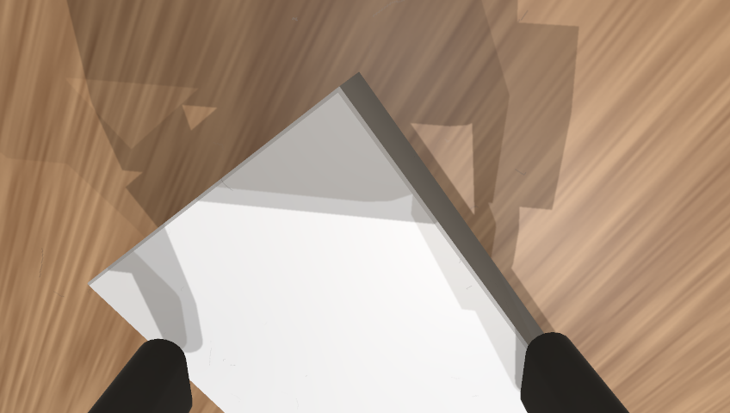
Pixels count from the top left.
- the spot at (662, 32) depth estimate: 10.1 cm
- camera-nearest of the spot at (27, 387) and the spot at (723, 212): the spot at (723, 212)
- camera depth of the box seen at (330, 280): 9.9 cm
- sensor-to-spot at (583, 58) distance: 10.5 cm
- camera depth of the spot at (603, 51): 10.4 cm
- range to the spot at (259, 281): 10.1 cm
